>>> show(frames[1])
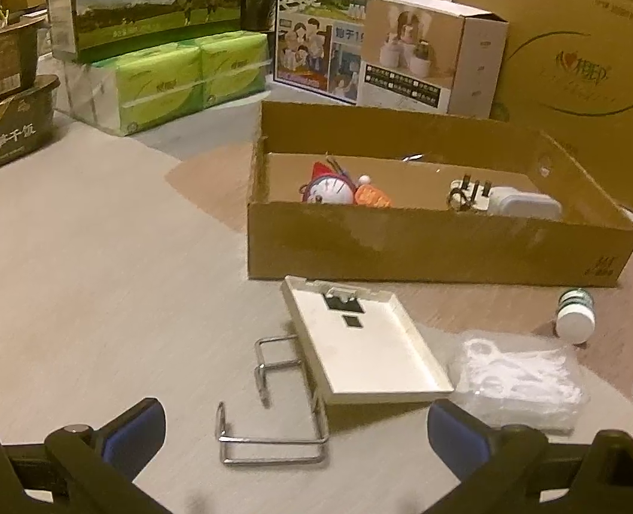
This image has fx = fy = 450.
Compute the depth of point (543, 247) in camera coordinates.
roughly 0.313 meters
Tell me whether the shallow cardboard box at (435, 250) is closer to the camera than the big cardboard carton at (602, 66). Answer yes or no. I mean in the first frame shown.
yes
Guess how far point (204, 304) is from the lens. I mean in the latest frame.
roughly 0.293 meters
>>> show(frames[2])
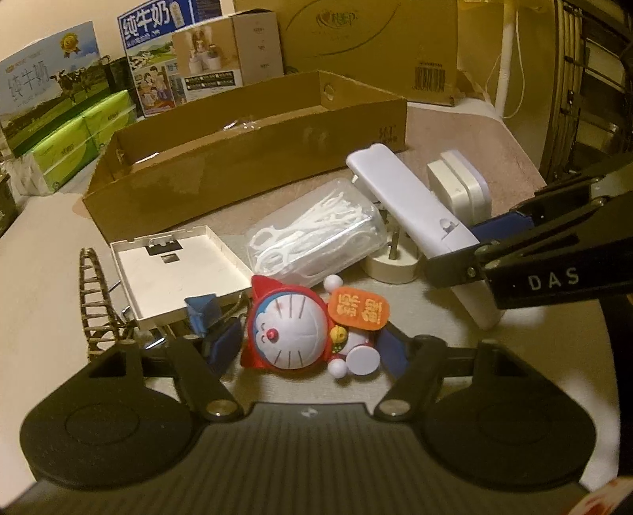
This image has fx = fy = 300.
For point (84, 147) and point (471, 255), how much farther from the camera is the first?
roughly 0.288 meters
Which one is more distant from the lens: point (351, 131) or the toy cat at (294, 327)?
point (351, 131)
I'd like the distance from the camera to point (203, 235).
roughly 0.233 meters
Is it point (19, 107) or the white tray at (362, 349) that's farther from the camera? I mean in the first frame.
point (19, 107)
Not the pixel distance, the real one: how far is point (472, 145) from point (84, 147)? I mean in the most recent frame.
roughly 0.641 meters
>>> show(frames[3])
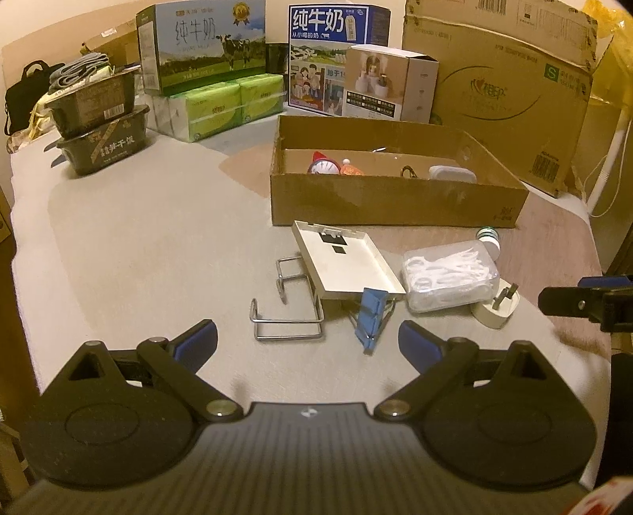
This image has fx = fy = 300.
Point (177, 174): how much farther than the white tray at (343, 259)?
roughly 0.152 meters
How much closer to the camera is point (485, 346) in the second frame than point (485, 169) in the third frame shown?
0.316 meters
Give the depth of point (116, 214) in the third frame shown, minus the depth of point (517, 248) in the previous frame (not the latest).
0.242 meters
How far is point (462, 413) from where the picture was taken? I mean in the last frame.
roughly 0.052 meters
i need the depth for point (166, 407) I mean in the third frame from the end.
roughly 0.227 meters
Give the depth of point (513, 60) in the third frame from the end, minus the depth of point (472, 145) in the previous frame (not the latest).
0.178 meters
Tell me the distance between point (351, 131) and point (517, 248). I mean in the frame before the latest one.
roughly 0.214 meters
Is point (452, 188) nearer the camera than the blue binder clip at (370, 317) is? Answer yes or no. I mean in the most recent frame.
no
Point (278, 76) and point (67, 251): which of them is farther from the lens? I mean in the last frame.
point (278, 76)
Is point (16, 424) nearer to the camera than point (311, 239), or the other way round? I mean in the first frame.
point (16, 424)
